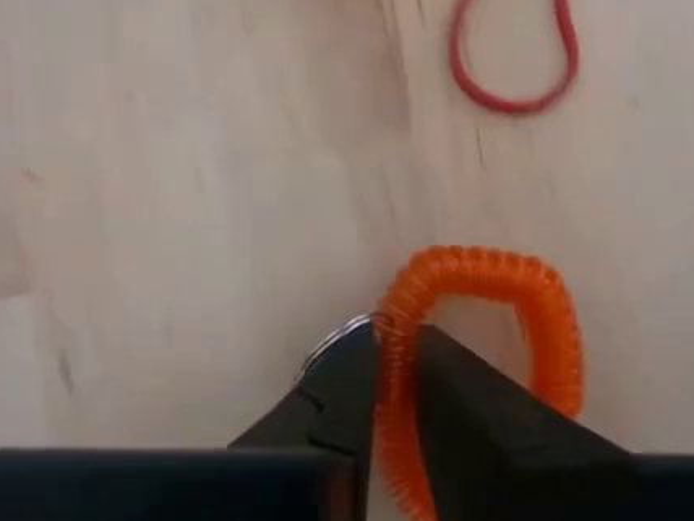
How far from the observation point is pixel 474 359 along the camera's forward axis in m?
0.086

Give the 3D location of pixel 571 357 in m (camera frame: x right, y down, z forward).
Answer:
(0.047, 0.020, 0.108)

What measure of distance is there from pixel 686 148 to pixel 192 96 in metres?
0.116

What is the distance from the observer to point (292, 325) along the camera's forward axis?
0.117 meters

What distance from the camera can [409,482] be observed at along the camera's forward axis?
106 mm

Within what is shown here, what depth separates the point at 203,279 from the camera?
0.119 meters

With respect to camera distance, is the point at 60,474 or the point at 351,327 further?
the point at 351,327

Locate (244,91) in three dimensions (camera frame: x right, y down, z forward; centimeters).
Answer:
(-2.4, -4.0, 12.4)

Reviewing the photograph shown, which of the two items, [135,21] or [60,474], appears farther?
[135,21]

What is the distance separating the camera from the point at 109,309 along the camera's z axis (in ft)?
0.390

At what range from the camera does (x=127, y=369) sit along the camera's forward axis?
0.117 meters

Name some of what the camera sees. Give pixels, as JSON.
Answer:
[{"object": "orange coiled band", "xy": [487, 325]}]

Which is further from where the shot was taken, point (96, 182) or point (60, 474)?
point (96, 182)

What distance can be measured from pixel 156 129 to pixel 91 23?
0.106 feet

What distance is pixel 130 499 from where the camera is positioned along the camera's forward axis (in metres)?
0.034

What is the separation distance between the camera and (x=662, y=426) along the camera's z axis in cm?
11.1

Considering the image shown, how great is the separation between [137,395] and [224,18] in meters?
0.091
